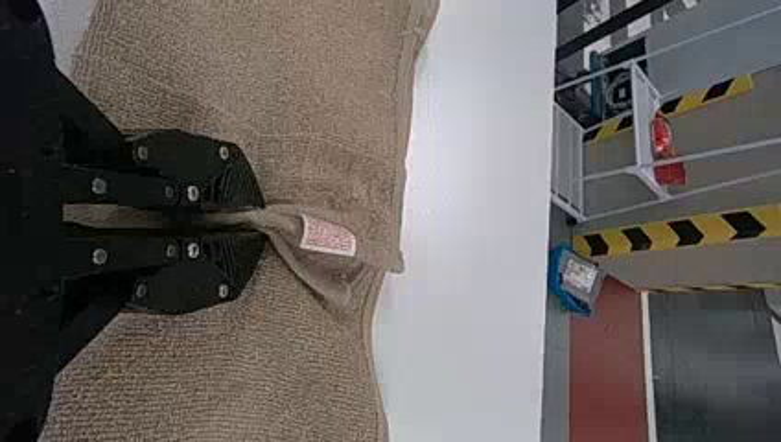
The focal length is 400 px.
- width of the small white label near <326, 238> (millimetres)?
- 14 mm
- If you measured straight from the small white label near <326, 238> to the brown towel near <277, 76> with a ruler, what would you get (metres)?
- 0.092 m
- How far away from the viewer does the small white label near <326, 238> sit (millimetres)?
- 192 mm
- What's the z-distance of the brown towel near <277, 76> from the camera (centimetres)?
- 21.1 cm
